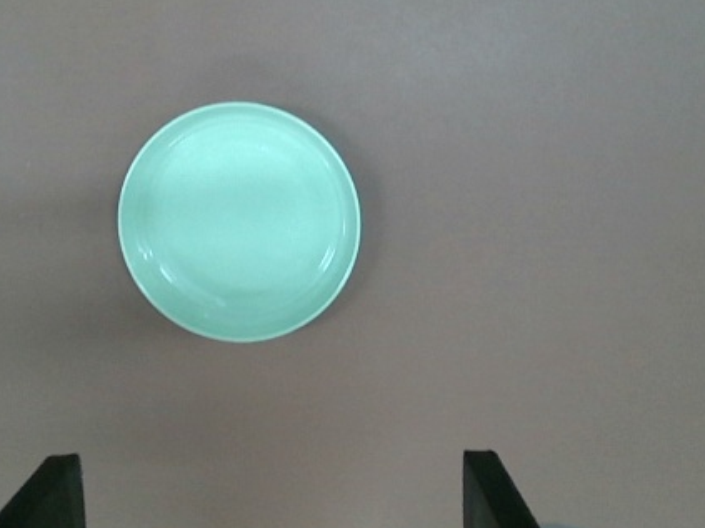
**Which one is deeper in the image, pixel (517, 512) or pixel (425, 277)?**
pixel (425, 277)

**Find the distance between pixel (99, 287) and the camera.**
55.5 cm

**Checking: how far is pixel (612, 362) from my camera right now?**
58.9 cm

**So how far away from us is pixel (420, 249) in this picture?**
55.8 cm

